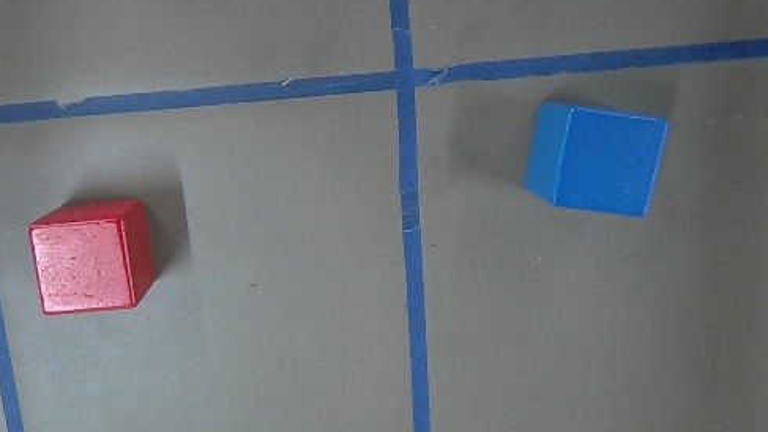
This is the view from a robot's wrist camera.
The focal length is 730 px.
Which side, right or left, should the arm veer to avoid clipping the blue block @ (593, 160)? Left
If an object at the centre and the blue block @ (593, 160) were listed from left to right, would the blue block @ (593, 160) be listed after or before the centre object? After
If paint floods the photo upward from the bottom, does the blue block @ (593, 160) stay clear of it longer than the red block @ (92, 246)? Yes
Would the red block @ (92, 246) be right of centre in a horizontally flipped copy of this image? Yes
